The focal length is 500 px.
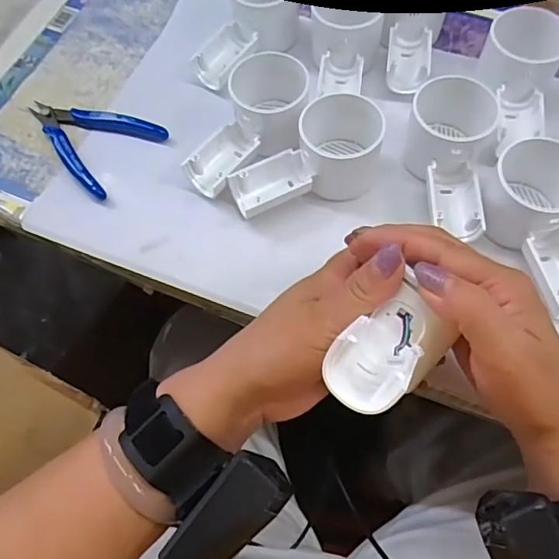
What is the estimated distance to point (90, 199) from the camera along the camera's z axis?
39.0cm

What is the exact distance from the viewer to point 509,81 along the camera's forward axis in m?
0.387

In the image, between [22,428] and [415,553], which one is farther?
[415,553]

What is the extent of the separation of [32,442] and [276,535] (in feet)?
0.731

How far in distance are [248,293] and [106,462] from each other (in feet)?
0.472

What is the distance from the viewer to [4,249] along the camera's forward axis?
811 millimetres

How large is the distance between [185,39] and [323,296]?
0.316 meters

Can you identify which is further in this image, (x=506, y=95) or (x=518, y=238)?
(x=506, y=95)

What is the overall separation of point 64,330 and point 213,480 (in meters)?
0.608

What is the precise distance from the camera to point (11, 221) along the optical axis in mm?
388

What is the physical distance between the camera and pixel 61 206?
0.389 m

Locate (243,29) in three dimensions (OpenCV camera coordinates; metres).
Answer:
(-0.031, -0.218, 0.437)

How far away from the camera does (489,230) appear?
13.95 inches

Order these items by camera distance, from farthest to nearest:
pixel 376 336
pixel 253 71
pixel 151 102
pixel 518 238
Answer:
1. pixel 151 102
2. pixel 253 71
3. pixel 518 238
4. pixel 376 336

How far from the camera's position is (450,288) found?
0.233 metres

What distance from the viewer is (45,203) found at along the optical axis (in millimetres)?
393

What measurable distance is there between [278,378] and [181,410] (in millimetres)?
54

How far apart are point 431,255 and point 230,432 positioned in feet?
0.463

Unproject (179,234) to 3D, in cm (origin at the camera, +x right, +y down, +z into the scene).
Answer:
(-7.4, -3.3, 37.3)

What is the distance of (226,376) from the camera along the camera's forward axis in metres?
0.258

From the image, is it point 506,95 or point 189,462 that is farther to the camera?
point 506,95

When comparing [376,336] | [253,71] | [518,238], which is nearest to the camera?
[376,336]

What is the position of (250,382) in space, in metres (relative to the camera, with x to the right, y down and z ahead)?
(-0.015, 0.052, 0.254)
